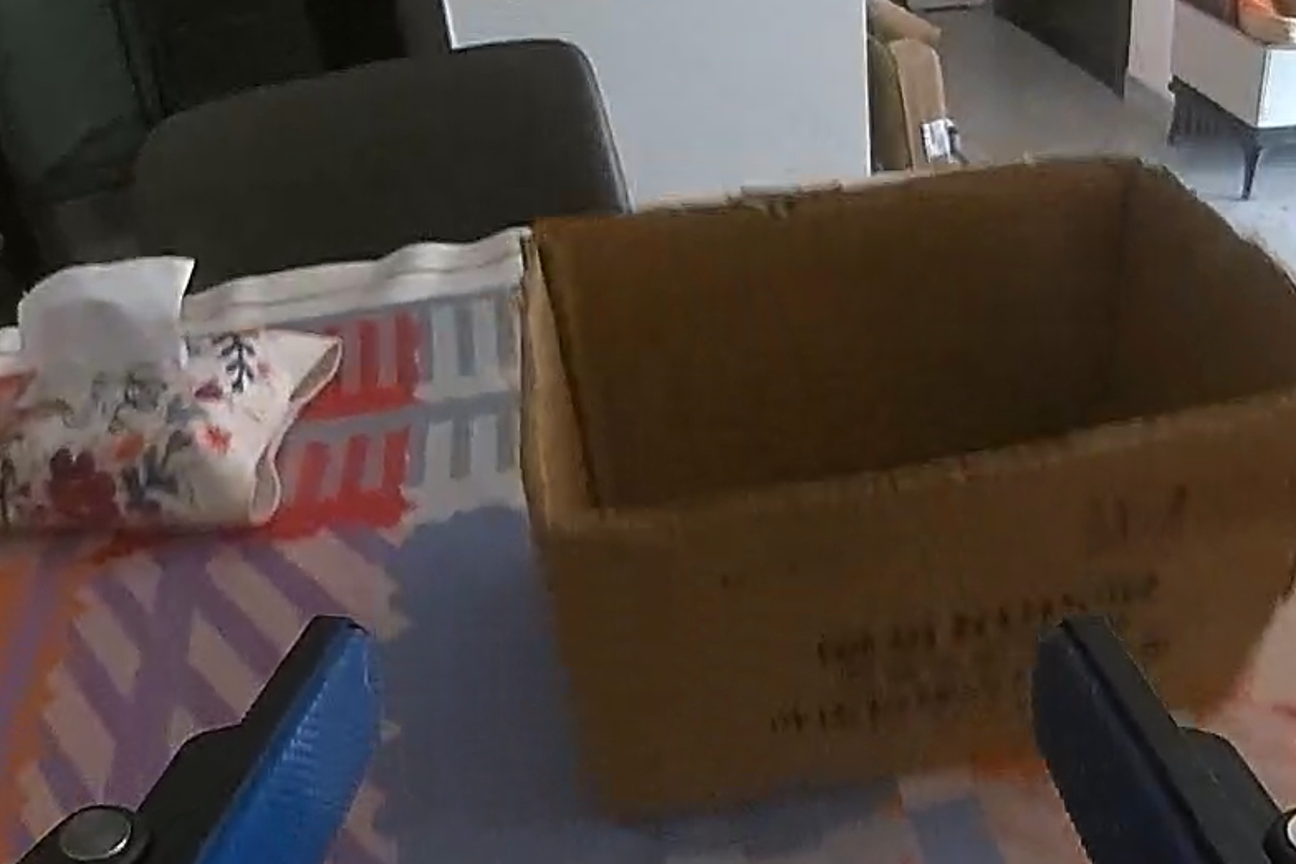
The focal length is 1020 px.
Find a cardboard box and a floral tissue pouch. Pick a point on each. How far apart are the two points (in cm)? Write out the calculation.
Cardboard box: pixel (843, 436), depth ≈ 41.4 cm
Floral tissue pouch: pixel (143, 421), depth ≈ 44.2 cm
Difference across the image ≈ 33.0 cm
Depth difference = 44.2 - 41.4 = 2.8 cm
Straight-line distance = sqrt(difference across the image^2 + depth difference^2) = sqrt(33.0^2 + 2.8^2) = 33.1 cm
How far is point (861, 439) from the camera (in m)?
0.41
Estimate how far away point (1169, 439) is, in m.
0.24
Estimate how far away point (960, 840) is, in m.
0.30
